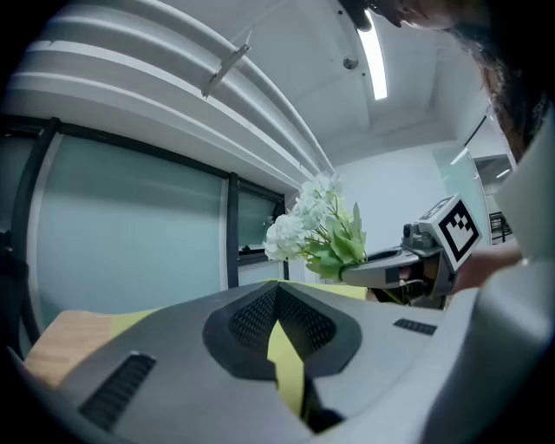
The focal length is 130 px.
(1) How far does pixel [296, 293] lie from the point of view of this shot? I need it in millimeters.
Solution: Its depth is about 85 millimeters.
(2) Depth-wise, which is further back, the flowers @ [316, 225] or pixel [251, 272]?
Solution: Looks like pixel [251, 272].
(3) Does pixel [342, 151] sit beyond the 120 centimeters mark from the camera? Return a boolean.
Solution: True
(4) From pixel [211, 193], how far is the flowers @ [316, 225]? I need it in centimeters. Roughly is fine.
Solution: About 122 centimeters.
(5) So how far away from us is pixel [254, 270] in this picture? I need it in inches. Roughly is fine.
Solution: 55 inches or so.
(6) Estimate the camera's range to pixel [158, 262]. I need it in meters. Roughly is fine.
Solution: Somewhere near 0.71 meters.
